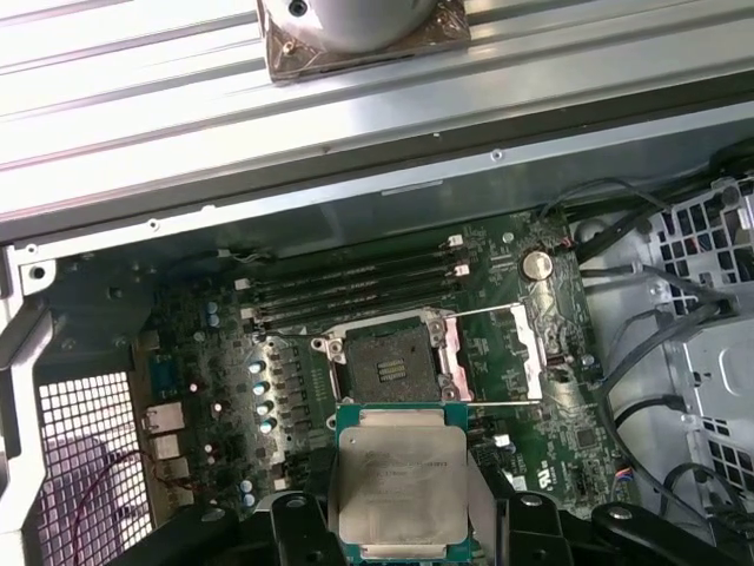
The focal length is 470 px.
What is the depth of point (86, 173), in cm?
36.5
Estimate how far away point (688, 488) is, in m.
0.328
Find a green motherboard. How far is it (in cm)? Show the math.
Pixel: (244, 330)
Edges: (186, 421), (596, 358)
Size in the image = sqrt((596 - 186)^2 + (421 - 358)^2) = 415 px
True size: about 28.2 cm
Depth = focal length * true size / size in the image = 470 * 28.2 / 415 = 31.9 cm
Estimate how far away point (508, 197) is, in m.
0.288
